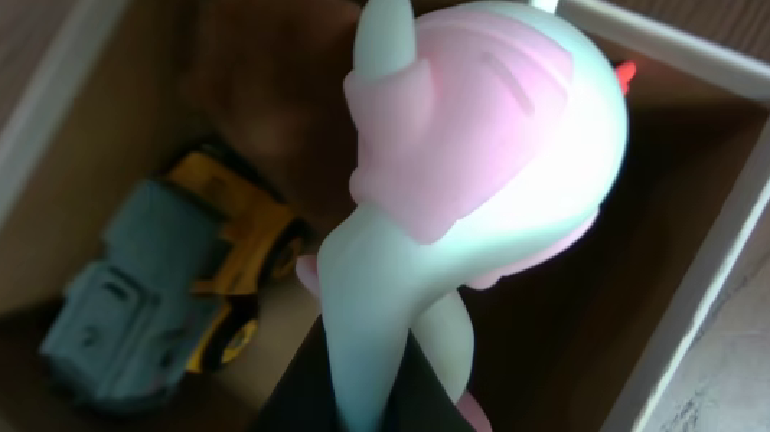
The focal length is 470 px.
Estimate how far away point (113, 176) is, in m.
0.184
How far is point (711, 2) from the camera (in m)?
0.200
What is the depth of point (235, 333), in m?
0.199
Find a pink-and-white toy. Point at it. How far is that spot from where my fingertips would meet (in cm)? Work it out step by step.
Where the fingertips would meet: at (349, 339), depth: about 9.5 cm
Pink-and-white toy: at (483, 87), depth: about 7.8 cm
Ahead = object depth - fingertip depth = 7.8 - 9.5 = -1.7 cm
Right of the fingertips: about 2.3 cm
Down from the fingertips: about -4.8 cm
Distance = sqrt(ahead^2 + right^2 + down^2) = sqrt((-1.7)^2 + 2.3^2 + (-4.8)^2) = 5.6 cm
